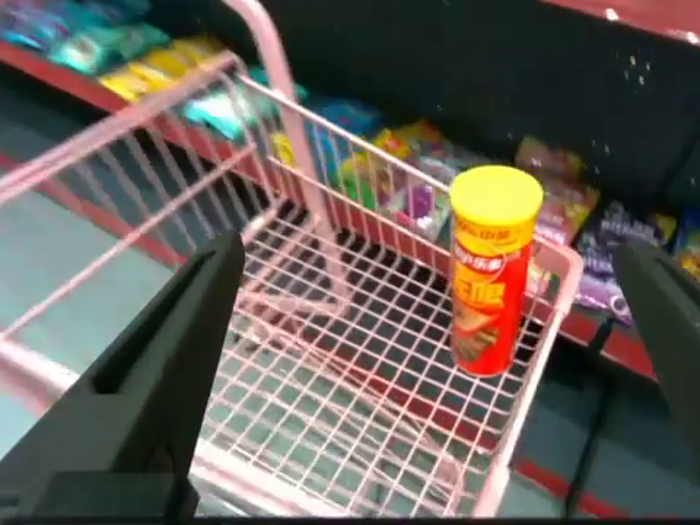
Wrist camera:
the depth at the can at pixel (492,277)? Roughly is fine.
The can at pixel (492,277) sits about 0.37 m away.
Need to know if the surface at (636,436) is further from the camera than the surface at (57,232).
No.
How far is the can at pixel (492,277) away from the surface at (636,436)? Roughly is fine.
Roughly 0.79 m.
